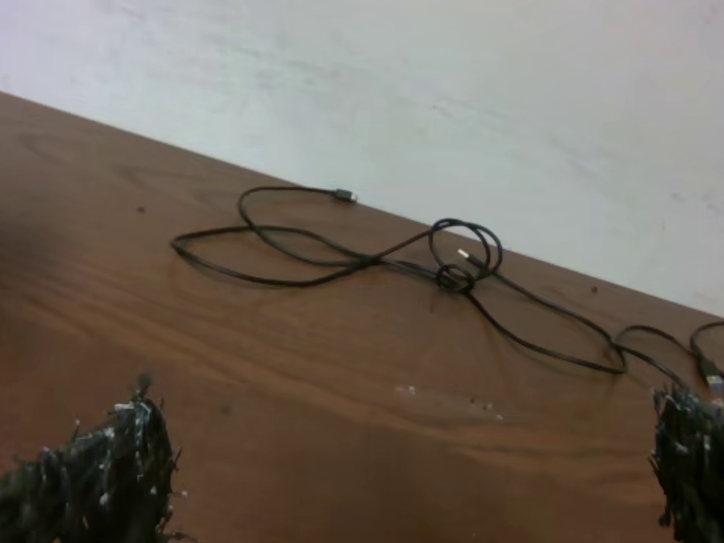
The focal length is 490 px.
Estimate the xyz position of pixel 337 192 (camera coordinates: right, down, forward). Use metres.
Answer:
(-0.030, -0.100, 0.624)

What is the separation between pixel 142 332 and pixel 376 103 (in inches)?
14.33

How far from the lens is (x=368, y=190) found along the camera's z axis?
623 mm

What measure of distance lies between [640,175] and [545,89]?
15.6cm

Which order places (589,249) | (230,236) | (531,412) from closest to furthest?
(531,412) → (230,236) → (589,249)

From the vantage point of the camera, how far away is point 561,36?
0.50m

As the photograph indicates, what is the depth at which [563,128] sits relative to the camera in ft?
1.79

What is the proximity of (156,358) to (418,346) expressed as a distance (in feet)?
0.65

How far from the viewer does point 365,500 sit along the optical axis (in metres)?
0.28

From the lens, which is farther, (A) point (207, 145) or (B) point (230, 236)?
(A) point (207, 145)

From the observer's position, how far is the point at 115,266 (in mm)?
410

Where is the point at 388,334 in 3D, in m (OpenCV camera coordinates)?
(0.023, 0.053, 0.414)

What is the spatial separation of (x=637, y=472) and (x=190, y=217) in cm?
45.0

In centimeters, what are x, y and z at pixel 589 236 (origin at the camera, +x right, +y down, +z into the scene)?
(28.8, -4.5, 59.7)

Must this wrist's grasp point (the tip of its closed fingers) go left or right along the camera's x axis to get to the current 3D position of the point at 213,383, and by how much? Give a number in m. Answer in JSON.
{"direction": "left", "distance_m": 0.104}

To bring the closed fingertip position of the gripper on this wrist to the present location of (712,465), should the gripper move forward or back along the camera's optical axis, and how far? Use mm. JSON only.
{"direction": "back", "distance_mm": 24}

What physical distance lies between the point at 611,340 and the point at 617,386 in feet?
0.26

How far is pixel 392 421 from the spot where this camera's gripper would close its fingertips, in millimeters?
248

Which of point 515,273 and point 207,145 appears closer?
point 515,273

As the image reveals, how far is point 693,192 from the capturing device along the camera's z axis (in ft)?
1.80

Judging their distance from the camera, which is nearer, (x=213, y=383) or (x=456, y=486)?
(x=456, y=486)

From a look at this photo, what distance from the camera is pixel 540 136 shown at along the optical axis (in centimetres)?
55.3

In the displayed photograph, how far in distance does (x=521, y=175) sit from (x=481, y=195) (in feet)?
0.17

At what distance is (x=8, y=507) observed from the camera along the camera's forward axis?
0.07 m

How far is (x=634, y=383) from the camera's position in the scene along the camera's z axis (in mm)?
428

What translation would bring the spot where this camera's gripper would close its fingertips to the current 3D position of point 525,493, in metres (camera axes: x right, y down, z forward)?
(0.096, 0.107, 0.209)

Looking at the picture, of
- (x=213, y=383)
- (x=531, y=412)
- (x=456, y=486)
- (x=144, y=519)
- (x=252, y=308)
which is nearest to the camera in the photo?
(x=144, y=519)
